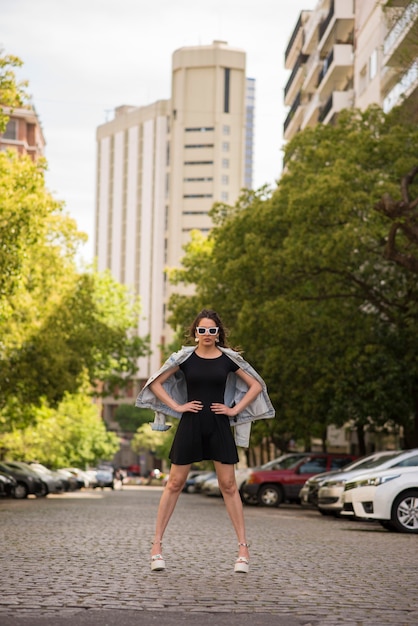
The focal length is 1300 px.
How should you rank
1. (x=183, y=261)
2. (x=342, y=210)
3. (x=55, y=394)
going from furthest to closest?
(x=183, y=261) → (x=55, y=394) → (x=342, y=210)

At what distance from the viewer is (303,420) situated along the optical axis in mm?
38188

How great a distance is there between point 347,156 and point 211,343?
78.9ft

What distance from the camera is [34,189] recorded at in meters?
32.1

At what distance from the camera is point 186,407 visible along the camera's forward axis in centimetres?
1002

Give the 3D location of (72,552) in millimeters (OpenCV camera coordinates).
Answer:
(-1334, 2340, 12711)

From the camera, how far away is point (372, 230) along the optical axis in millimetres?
30922

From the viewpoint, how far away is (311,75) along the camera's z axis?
74.8m

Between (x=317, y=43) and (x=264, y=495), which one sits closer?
(x=264, y=495)

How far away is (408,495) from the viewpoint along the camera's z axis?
1997cm

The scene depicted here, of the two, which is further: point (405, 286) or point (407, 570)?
point (405, 286)

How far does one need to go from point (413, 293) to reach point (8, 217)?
33.0 feet

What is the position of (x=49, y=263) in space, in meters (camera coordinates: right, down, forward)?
(-5.17, -1.60, 42.12)

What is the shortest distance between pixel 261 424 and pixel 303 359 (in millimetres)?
9618

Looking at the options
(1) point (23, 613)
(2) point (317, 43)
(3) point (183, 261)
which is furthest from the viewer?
(2) point (317, 43)

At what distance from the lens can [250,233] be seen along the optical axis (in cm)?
3394

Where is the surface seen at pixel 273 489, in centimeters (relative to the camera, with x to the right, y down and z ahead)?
(181, 494, 3641)

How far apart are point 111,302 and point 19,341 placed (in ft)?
72.7

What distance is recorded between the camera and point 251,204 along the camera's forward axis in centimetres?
3678

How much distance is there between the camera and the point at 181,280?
56.7m

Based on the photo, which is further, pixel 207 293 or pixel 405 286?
pixel 207 293

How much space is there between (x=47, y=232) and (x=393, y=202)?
22.1 m

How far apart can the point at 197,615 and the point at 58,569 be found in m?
3.19
